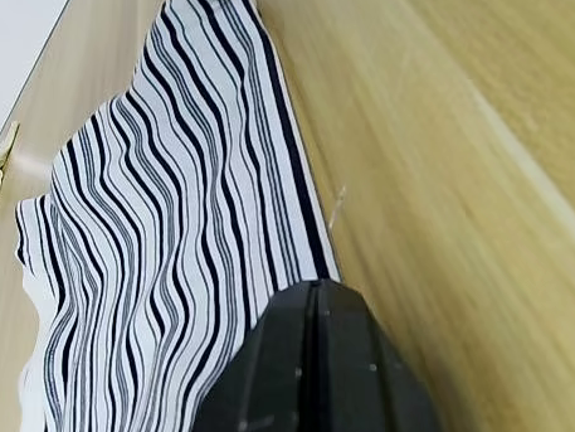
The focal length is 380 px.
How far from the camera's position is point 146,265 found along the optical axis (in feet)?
0.626

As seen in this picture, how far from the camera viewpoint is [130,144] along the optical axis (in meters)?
0.243

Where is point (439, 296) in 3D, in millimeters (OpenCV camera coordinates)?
(36, 19, 86)

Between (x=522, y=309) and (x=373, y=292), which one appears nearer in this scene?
(x=522, y=309)

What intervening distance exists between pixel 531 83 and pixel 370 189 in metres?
0.045

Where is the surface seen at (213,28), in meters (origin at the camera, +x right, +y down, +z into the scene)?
(-0.037, -0.095, 0.205)

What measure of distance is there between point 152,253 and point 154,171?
4.9cm

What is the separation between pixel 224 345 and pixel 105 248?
136 millimetres

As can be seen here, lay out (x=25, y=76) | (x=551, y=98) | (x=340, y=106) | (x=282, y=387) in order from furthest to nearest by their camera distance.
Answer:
(x=25, y=76) > (x=340, y=106) > (x=551, y=98) > (x=282, y=387)

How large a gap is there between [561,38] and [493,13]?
22 mm

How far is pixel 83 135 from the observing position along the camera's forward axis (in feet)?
1.005

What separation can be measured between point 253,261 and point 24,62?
0.804m

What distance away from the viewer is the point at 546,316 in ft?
0.226

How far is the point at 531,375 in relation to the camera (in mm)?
67

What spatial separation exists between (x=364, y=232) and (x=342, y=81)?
5.7cm

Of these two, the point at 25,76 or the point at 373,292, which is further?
the point at 25,76

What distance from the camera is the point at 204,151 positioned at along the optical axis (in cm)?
18.4

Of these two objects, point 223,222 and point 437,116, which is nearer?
point 437,116

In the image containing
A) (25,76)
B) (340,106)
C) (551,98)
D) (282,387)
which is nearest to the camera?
(282,387)

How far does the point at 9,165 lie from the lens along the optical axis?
0.598 meters

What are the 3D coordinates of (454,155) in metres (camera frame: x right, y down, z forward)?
(0.042, -0.015, 0.095)

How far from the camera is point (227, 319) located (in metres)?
0.133

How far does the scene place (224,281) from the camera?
141 millimetres
